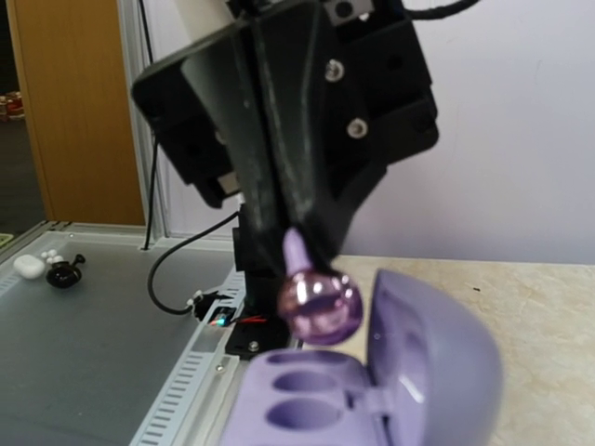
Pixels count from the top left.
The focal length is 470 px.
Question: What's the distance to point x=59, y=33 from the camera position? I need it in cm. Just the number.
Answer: 117.1

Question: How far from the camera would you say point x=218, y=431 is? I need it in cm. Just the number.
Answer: 42.2

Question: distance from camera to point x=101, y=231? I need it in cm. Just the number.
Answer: 85.9

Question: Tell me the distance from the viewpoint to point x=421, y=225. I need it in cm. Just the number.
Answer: 76.0

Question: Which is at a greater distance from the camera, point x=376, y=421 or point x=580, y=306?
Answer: point x=580, y=306

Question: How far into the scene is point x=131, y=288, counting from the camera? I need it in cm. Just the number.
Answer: 67.0

